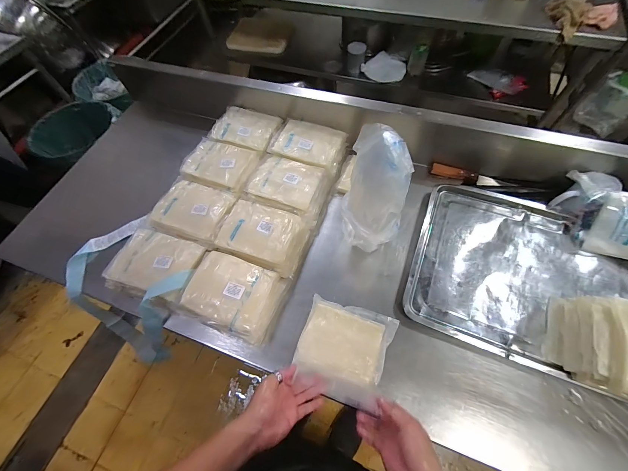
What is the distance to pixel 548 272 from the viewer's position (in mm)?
651

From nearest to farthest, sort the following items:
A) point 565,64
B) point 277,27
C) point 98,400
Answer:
point 98,400 < point 565,64 < point 277,27

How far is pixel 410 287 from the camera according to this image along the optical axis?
0.616m

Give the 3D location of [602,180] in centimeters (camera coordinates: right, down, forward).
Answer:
(67.2, -12.8, 63.0)

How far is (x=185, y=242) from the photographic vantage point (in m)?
0.672

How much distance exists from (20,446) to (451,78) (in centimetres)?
331.8

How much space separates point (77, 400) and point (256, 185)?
1637 mm

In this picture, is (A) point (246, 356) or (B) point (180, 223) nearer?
(A) point (246, 356)

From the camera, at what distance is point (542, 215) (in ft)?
2.288

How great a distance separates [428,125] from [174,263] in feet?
2.749

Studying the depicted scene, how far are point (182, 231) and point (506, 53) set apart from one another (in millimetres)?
2203

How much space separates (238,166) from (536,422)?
86.3 cm

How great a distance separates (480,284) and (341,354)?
357mm

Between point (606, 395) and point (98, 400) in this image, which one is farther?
point (98, 400)

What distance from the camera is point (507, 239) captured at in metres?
0.678

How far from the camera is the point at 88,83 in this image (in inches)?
79.24

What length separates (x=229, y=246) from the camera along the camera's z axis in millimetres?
641

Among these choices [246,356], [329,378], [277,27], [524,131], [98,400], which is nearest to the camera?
[329,378]

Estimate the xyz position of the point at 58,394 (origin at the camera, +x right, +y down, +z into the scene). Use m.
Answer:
(-1.375, 0.857, 1.472)

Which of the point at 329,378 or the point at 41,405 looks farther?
the point at 41,405

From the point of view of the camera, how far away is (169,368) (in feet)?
4.669

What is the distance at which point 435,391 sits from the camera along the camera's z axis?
0.552m

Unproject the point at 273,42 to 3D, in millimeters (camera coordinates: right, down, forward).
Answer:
(-302, -1436, 2023)
